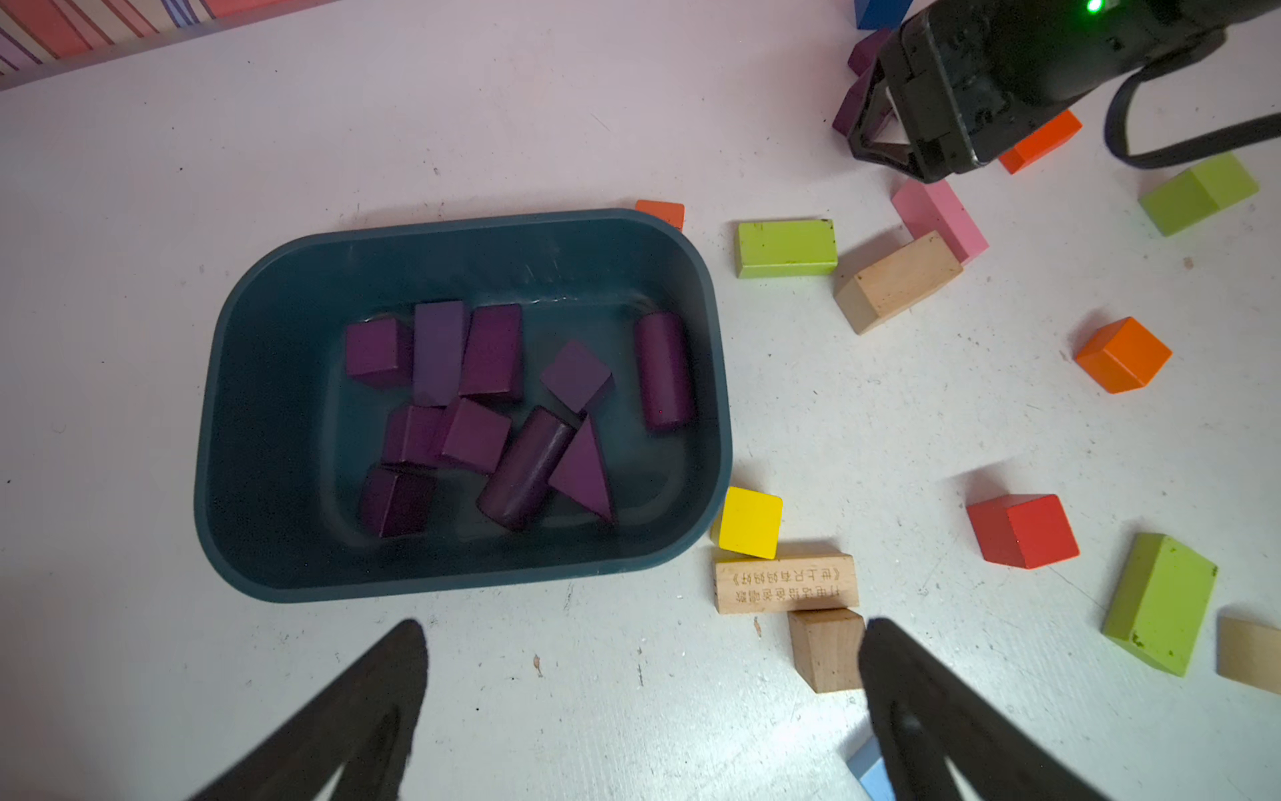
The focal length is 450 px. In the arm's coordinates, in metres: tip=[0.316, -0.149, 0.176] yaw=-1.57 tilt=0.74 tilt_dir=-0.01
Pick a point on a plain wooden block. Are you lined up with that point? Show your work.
Plain wooden block: pixel (824, 655)
Going straight down, the gripper lands at: (640, 572)
Gap right in the image ~ 0.089 m
Gap up in the image ~ -0.033 m
Image right, in the arm's axes = (cos(yaw), sin(yaw)) = (cos(-1.57), sin(-1.57)) = (0.001, -1.000)
Image up, in the arm's axes = (-sin(yaw), cos(yaw)) = (1.000, 0.001)
Move = gap right * image right + gap up * image up = 0.089 * (0.001, -1.000) + (-0.033) * (1.000, 0.001) = (-0.033, -0.089) m
New position = tip + move = (0.316, -0.149) + (-0.033, -0.089) = (0.283, -0.238) m
Distance to move = sqrt((-0.033)**2 + (-0.089)**2) = 0.095 m
Lined up (within 0.02 m)? 0.095 >= 0.02, so no
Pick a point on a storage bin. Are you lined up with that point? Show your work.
Storage bin: pixel (207, 416)
Going straight down, the gripper lands at: (640, 572)
Gap right in the image ~ -0.200 m
Gap up in the image ~ 0.070 m
Image right, in the arm's axes = (cos(yaw), sin(yaw)) = (cos(-1.57), sin(-1.57)) = (0.001, -1.000)
Image up, in the arm's axes = (-sin(yaw), cos(yaw)) = (1.000, 0.001)
Move = gap right * image right + gap up * image up = -0.200 * (0.001, -1.000) + 0.070 * (1.000, 0.001) = (0.070, 0.200) m
New position = tip + move = (0.316, -0.149) + (0.070, 0.200) = (0.386, 0.051) m
Distance to move = sqrt(0.070**2 + 0.200**2) = 0.212 m
Lined up (within 0.02 m)? 0.212 >= 0.02, so no
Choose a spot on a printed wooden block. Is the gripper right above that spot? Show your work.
Printed wooden block: pixel (784, 581)
Going straight down, the gripper lands at: (640, 572)
Gap right in the image ~ 0.076 m
Gap up in the image ~ -0.004 m
Image right, in the arm's axes = (cos(yaw), sin(yaw)) = (cos(-1.57), sin(-1.57)) = (0.001, -1.000)
Image up, in the arm's axes = (-sin(yaw), cos(yaw)) = (1.000, 0.001)
Move = gap right * image right + gap up * image up = 0.076 * (0.001, -1.000) + (-0.004) * (1.000, 0.001) = (-0.004, -0.076) m
New position = tip + move = (0.316, -0.149) + (-0.004, -0.076) = (0.312, -0.225) m
Distance to move = sqrt((-0.004)**2 + (-0.076)**2) = 0.076 m
Lined up (within 0.02 m)? 0.076 >= 0.02, so no
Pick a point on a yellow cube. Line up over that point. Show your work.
Yellow cube: pixel (749, 522)
Going straight down, the gripper lands at: (640, 572)
Gap right in the image ~ 0.056 m
Gap up in the image ~ 0.025 m
Image right, in the arm's axes = (cos(yaw), sin(yaw)) = (cos(-1.57), sin(-1.57)) = (0.001, -1.000)
Image up, in the arm's axes = (-sin(yaw), cos(yaw)) = (1.000, 0.001)
Move = gap right * image right + gap up * image up = 0.056 * (0.001, -1.000) + 0.025 * (1.000, 0.001) = (0.025, -0.056) m
New position = tip + move = (0.316, -0.149) + (0.025, -0.056) = (0.341, -0.205) m
Distance to move = sqrt(0.025**2 + (-0.056)**2) = 0.061 m
Lined up before the move (within 0.02 m)? 0.061 >= 0.02, so no
